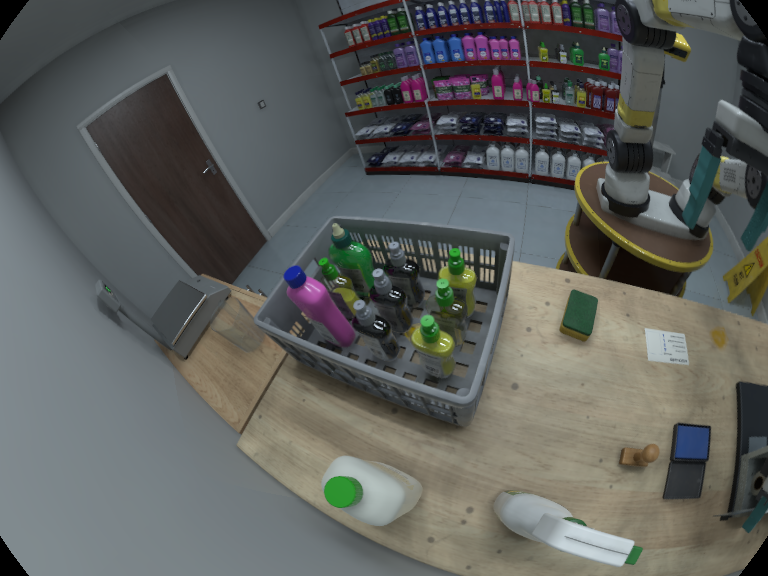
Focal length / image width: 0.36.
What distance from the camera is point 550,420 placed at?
1.225 feet

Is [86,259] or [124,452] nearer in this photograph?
[124,452]

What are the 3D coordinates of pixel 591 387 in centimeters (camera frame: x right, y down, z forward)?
(37.7, 18.1, 37.9)

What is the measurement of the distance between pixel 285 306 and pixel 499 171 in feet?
7.949

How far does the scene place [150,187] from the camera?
1485 millimetres

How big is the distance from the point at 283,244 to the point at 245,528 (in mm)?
2609

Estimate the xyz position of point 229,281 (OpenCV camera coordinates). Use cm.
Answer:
(-148.8, -6.3, 236.9)

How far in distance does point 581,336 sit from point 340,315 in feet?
1.540

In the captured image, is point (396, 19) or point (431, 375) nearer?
point (431, 375)

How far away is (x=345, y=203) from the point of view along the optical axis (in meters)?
2.726

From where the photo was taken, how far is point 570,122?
1672mm

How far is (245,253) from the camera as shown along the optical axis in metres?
2.479

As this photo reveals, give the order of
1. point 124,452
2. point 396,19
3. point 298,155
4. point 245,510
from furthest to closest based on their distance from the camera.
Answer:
point 298,155 → point 396,19 → point 245,510 → point 124,452

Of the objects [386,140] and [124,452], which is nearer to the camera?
[124,452]

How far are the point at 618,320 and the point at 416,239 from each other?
1.555 ft

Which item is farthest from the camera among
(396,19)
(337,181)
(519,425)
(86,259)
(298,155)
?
(337,181)

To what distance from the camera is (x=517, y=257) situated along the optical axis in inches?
67.85

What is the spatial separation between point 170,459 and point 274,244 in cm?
261.4

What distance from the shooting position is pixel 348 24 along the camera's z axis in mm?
1990

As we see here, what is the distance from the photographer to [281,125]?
8.011 feet

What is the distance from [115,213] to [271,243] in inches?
62.86

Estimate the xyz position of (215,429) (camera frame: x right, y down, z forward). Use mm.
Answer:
(-397, 334, 505)

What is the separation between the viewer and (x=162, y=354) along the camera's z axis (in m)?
0.855
